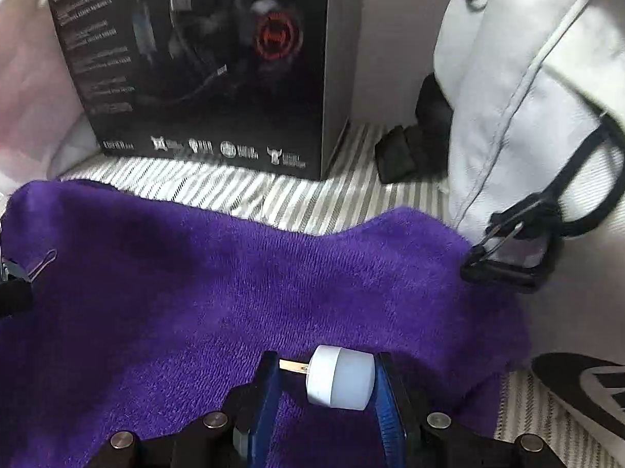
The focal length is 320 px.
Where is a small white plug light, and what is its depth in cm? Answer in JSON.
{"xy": [341, 385], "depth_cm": 10.4}
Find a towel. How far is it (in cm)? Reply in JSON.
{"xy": [197, 301], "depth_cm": 14.5}
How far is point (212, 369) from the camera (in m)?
0.129
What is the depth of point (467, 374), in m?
0.105
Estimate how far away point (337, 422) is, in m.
0.120
